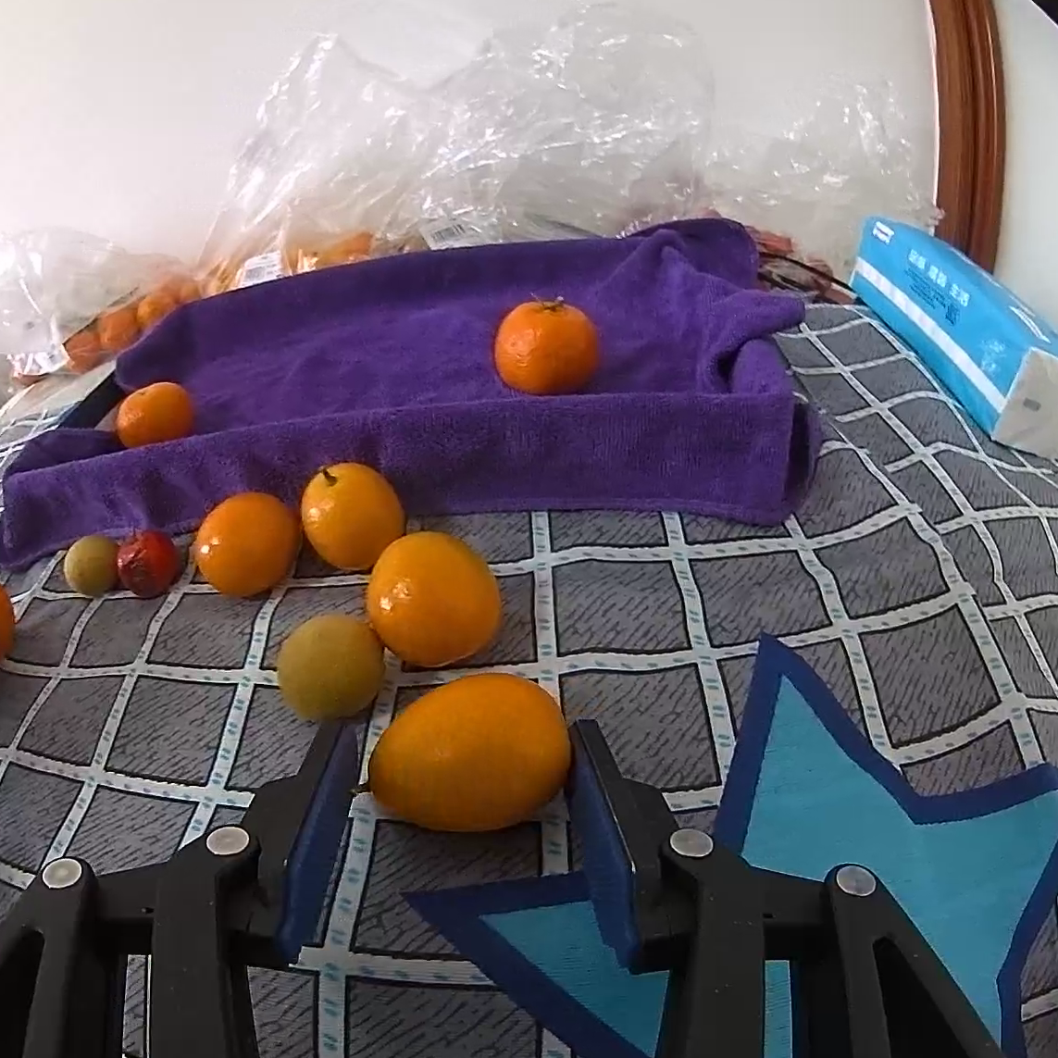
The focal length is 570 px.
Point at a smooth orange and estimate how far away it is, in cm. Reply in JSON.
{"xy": [430, 591], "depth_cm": 13.4}
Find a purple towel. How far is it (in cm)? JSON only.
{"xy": [368, 361], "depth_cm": 27.3}
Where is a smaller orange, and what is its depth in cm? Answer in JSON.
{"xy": [158, 411], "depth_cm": 23.4}
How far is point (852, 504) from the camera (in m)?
0.15
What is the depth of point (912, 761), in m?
0.10
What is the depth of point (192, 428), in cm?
25.3
